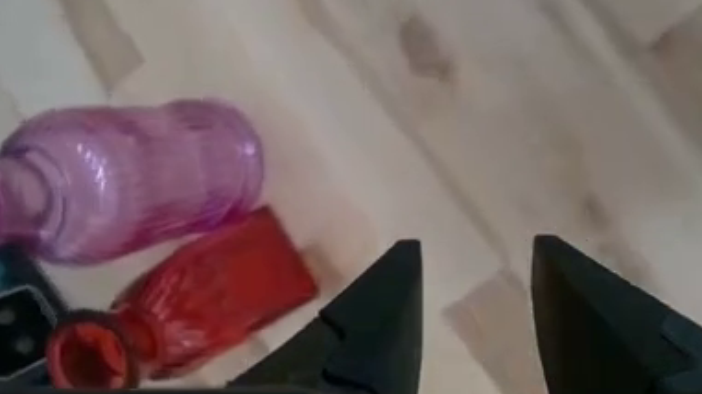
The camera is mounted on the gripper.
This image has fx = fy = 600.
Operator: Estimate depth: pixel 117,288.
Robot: About 35.0 centimetres from the camera.
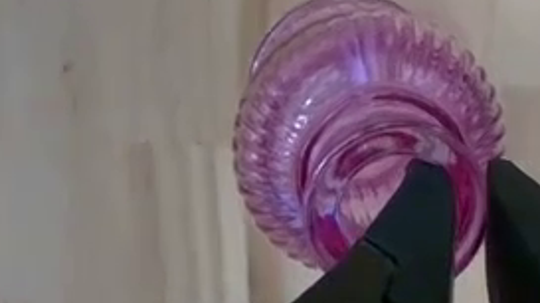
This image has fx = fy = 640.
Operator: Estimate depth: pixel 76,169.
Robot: About 24.7 centimetres from the camera.
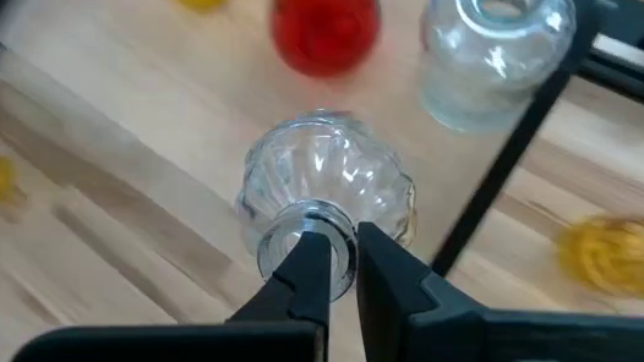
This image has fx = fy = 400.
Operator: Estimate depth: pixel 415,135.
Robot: About 24.4 centimetres from the camera.
